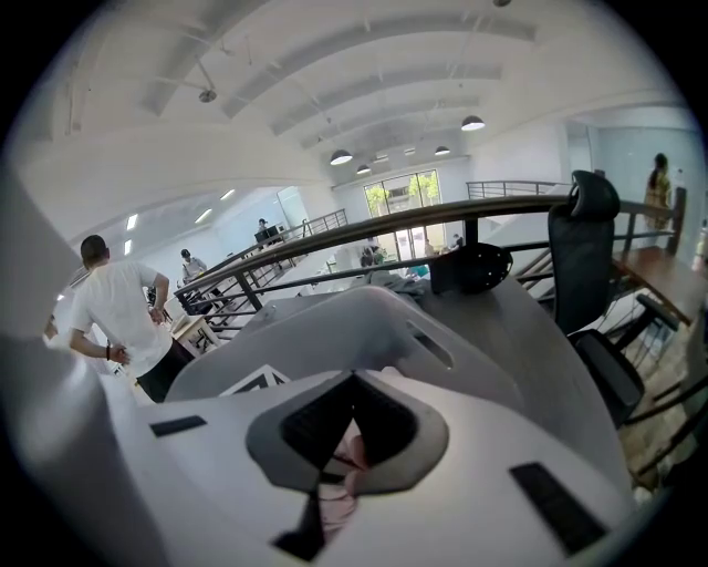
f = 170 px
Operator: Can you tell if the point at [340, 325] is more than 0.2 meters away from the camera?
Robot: Yes
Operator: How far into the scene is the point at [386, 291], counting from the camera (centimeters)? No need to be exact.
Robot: 23
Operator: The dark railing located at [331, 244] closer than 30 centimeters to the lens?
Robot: No
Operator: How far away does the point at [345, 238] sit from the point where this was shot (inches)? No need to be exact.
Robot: 30
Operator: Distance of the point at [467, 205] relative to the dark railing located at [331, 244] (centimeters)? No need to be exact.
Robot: 64
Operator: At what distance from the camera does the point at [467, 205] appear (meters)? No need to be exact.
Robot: 0.57
